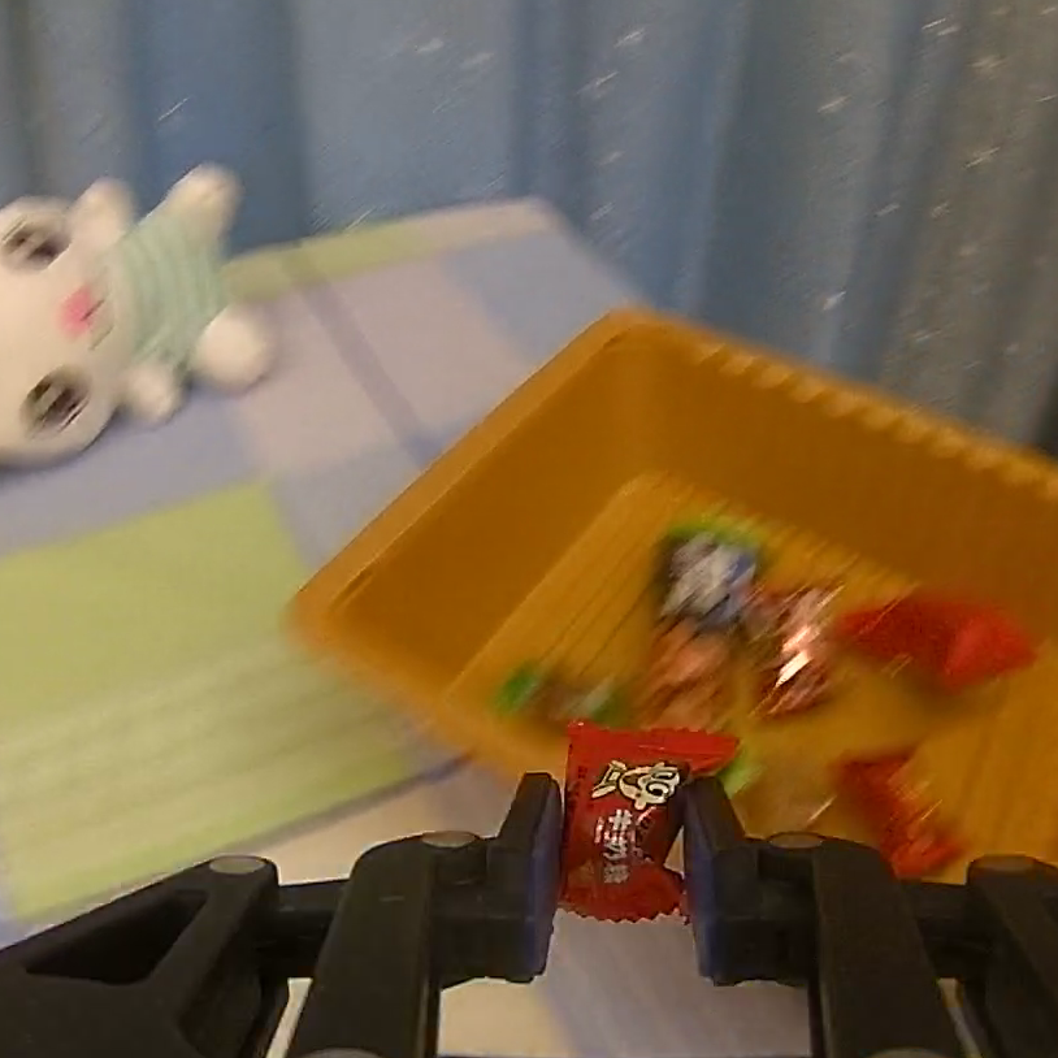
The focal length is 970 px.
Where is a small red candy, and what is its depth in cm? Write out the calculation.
Position in the image: (950, 638)
Edge pixels: (922, 674), (953, 598)
Size in the image = sqrt((953 - 922)^2 + (674 - 598)^2) = 82 px
Real size: about 2.9 cm
Depth = focal length * real size / size in the image = 970 * 2.9 / 82 = 34.3 cm
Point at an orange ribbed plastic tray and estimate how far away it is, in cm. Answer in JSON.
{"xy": [517, 551], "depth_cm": 35.8}
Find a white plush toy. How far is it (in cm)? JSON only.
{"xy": [77, 311], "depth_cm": 38.0}
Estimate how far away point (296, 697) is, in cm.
33.2
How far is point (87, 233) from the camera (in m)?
0.388
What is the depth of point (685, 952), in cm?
27.7
